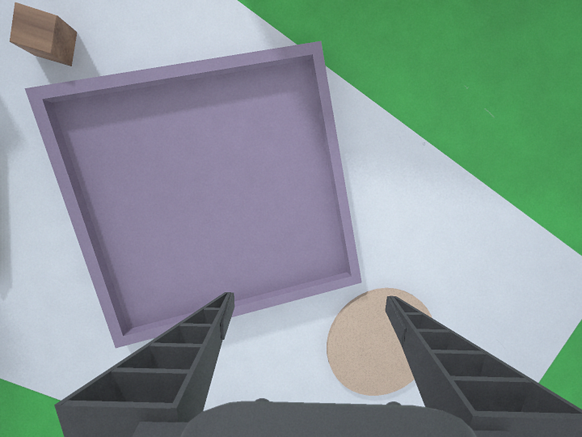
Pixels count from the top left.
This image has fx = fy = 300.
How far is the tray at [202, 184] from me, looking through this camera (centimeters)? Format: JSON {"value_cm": 20.9}
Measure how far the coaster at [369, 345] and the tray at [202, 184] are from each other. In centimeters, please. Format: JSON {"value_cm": 18.6}
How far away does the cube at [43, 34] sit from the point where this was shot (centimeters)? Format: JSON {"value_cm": 16.6}
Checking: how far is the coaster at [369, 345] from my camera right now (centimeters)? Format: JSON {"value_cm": 25.0}
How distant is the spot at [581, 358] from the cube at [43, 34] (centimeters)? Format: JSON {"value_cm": 50.8}
